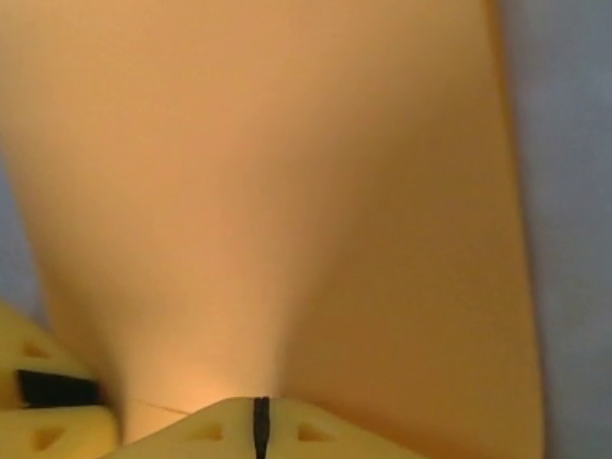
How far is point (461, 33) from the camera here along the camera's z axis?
0.067 m

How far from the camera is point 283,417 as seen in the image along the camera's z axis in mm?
85

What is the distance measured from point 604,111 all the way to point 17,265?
12.0 cm

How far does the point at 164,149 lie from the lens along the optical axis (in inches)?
3.92

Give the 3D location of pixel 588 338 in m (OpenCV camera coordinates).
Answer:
(0.029, 0.011, 0.070)

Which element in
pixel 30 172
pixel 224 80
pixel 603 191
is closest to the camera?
pixel 603 191

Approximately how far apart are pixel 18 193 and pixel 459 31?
99mm

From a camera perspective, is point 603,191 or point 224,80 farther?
point 224,80

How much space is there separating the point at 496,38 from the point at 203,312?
0.062m

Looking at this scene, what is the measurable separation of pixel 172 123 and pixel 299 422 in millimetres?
47

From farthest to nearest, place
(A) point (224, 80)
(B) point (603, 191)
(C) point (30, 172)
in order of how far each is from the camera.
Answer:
(C) point (30, 172) > (A) point (224, 80) > (B) point (603, 191)

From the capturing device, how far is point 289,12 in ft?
0.259

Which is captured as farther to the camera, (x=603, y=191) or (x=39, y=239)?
(x=39, y=239)

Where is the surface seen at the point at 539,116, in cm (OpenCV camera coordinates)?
(2.4, -1.2, 6.7)

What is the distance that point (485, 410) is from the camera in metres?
0.078

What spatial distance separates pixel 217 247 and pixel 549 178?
5.0 centimetres

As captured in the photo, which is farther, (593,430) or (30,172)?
(30,172)

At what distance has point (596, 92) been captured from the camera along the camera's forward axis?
63 millimetres

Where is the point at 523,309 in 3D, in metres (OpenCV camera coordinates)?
(0.023, 0.009, 0.072)

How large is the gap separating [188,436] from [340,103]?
0.147 feet

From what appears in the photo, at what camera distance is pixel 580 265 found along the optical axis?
68 mm

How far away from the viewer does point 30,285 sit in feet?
0.447

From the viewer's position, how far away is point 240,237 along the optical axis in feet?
0.311
